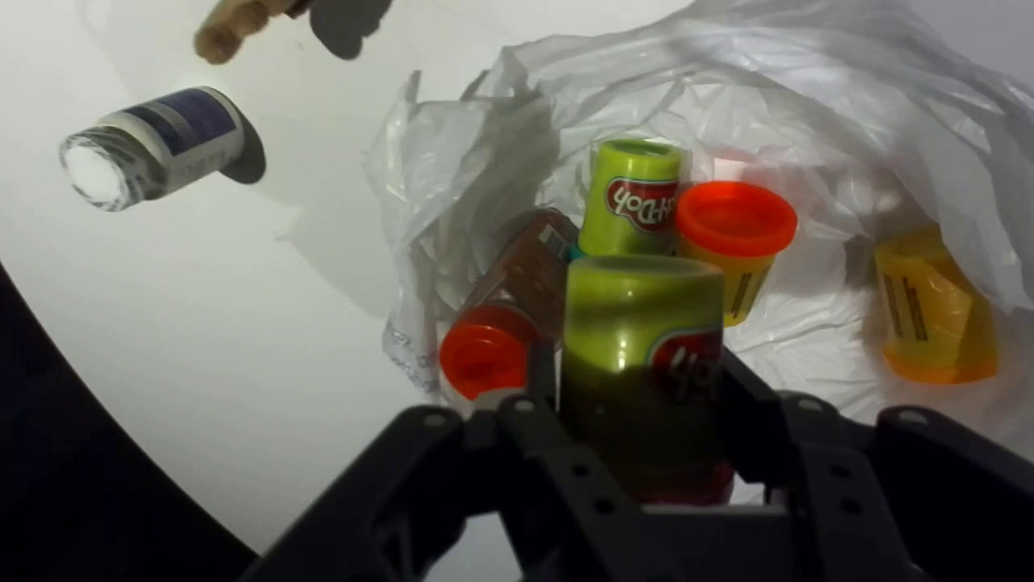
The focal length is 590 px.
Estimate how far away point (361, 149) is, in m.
0.34
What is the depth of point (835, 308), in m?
0.29
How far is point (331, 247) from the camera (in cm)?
38.1
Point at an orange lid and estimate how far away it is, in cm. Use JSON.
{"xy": [736, 218], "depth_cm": 25.5}
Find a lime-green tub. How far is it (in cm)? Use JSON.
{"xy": [639, 311], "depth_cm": 13.5}
